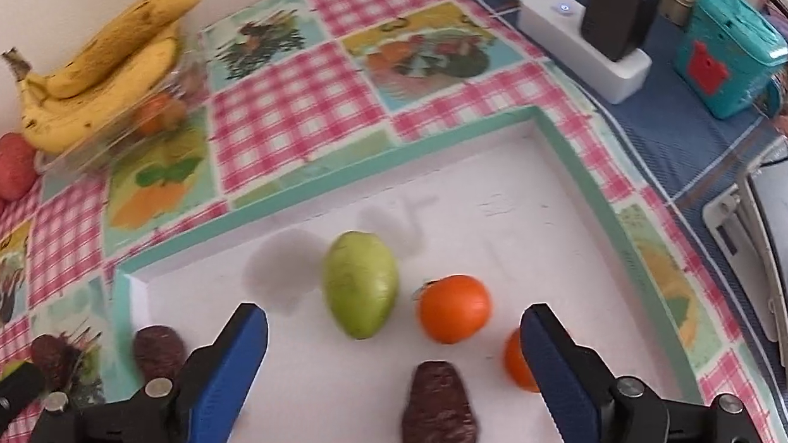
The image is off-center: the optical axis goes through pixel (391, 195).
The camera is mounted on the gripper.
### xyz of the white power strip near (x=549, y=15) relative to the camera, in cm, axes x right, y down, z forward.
(12.7, -15.3, 26.6)

